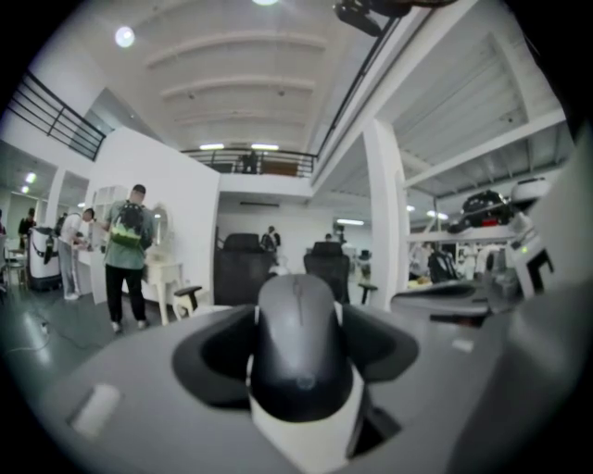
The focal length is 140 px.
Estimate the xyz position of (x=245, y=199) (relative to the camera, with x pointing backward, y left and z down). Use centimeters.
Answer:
(-392.8, 155.4, -114.5)

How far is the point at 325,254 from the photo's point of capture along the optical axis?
1.472 meters

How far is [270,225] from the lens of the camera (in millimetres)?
4216

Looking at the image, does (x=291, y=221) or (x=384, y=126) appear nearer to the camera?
(x=384, y=126)

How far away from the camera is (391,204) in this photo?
0.970 meters

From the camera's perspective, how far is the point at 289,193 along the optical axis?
3272 mm

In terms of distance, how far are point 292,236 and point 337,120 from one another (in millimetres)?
3246

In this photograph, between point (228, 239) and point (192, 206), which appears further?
point (192, 206)

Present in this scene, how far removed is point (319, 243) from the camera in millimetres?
1476

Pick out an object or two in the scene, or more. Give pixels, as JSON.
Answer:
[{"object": "grey computer mouse", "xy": [298, 343]}]

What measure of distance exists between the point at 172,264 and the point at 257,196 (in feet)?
9.297

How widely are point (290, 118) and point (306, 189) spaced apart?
3553 millimetres

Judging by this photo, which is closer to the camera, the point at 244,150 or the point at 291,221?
the point at 244,150

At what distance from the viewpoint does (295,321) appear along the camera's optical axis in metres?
0.080

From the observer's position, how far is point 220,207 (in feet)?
12.943

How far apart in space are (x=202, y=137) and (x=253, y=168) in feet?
14.102

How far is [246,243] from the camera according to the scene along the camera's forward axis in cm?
114.7

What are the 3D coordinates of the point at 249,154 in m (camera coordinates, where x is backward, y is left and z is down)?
(-3.430, 1.324, -2.329)
